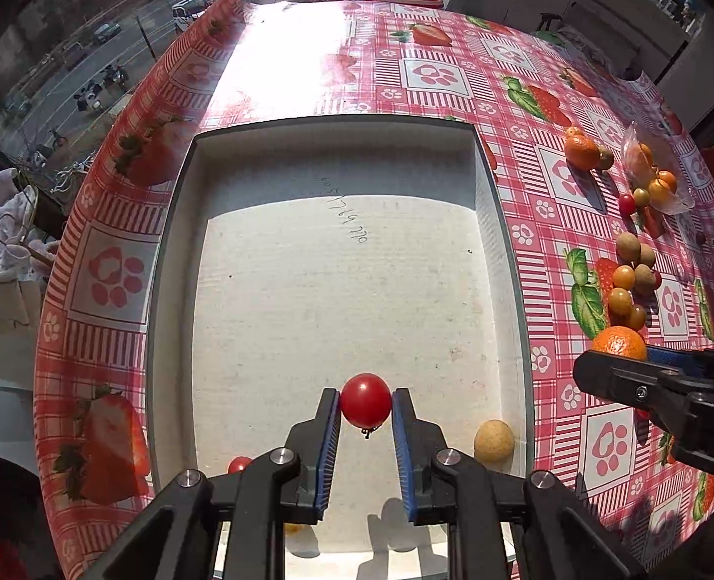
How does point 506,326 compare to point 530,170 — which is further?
point 530,170

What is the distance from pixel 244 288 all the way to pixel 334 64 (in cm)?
27.6

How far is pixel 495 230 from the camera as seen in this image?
188 mm

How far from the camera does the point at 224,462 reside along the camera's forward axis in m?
0.160

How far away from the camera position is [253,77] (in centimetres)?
27.5

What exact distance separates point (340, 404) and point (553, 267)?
19.9cm

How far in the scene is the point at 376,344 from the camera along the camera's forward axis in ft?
0.607

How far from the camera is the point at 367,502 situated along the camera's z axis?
6.10 inches

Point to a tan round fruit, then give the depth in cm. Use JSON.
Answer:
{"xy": [493, 440], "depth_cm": 15.4}

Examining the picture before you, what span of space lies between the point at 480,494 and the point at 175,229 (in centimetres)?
21.7

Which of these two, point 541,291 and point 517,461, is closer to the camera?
point 517,461

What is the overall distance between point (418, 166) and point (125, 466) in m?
0.317

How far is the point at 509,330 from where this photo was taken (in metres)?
0.176

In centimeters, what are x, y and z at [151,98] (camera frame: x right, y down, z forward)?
(-19.8, -19.1, 20.8)

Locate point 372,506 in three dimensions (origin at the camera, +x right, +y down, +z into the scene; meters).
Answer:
(0.009, 0.130, 0.154)

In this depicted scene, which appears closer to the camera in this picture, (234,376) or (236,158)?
(234,376)

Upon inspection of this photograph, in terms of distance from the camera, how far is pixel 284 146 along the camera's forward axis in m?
0.222

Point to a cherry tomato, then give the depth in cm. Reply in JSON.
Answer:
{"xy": [365, 398], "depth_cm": 10.9}

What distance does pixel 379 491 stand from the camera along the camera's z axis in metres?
0.157
